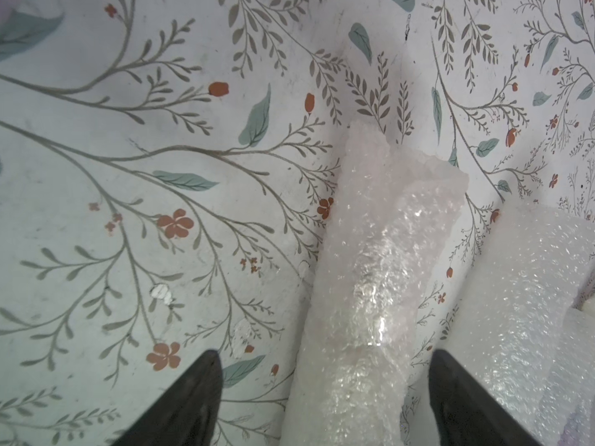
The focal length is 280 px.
Measured along the approach axis, the fingertips are short of the bubble wrap @ (571, 386) by 15.0 cm.
The gripper is lined up with the bubble wrap @ (571, 386) once it moves 29.7 cm to the right and 25.2 cm down.
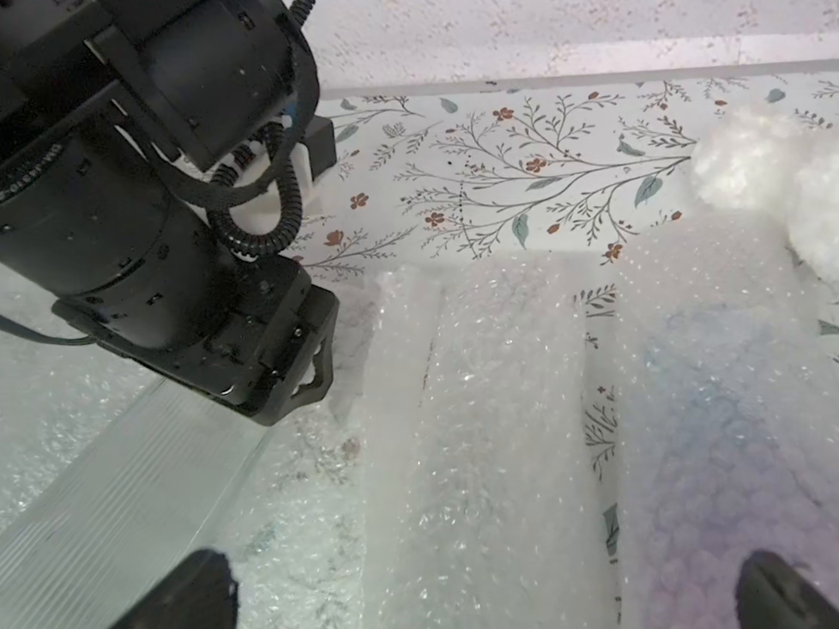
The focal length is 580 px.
Measured along the approach axis, the fingertips are short of the bubble wrap @ (751, 468) by 8.4 cm.
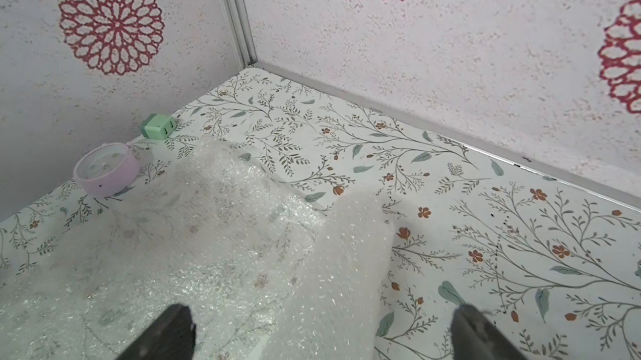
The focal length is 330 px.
Measured along the approach axis, the fingertips are short of the bubble wrap @ (205, 242) by 26.6 cm.
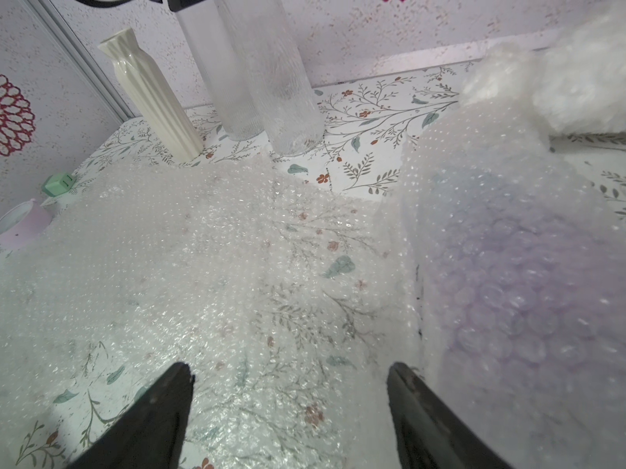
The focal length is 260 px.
Measured along the approach axis, the fingertips are short of the bubble wrap sheet @ (220, 267) by 18.8 cm.
